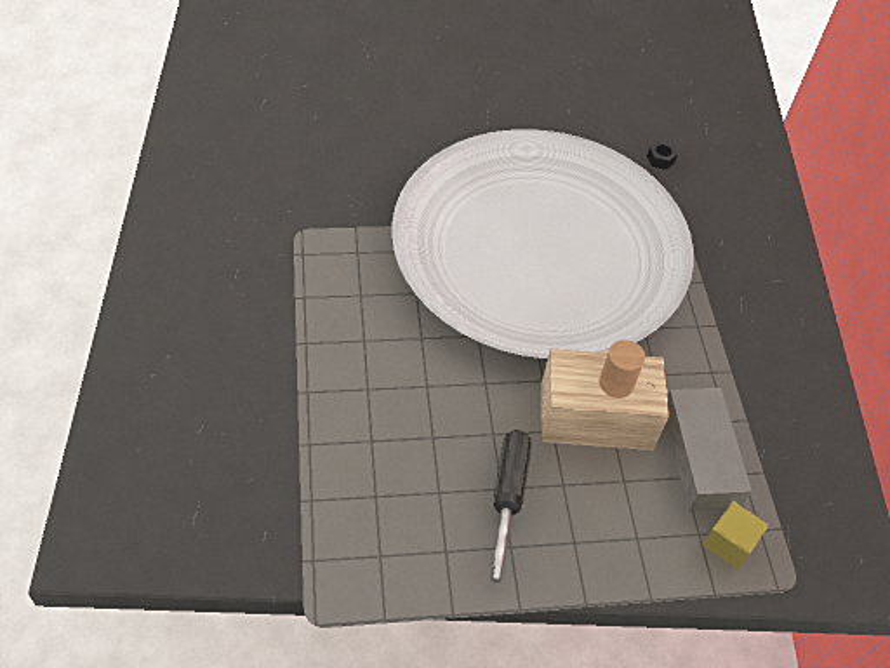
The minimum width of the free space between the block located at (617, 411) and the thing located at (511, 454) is 1.2 cm.
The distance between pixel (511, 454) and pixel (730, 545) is 17.9 cm.
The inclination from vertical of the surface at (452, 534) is 90°.
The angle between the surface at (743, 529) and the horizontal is 0°.
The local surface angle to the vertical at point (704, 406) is 90°.
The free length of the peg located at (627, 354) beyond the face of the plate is 4.0 cm.
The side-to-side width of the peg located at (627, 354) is 2.8 cm.
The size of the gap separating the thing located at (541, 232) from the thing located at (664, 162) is 3.8 cm.
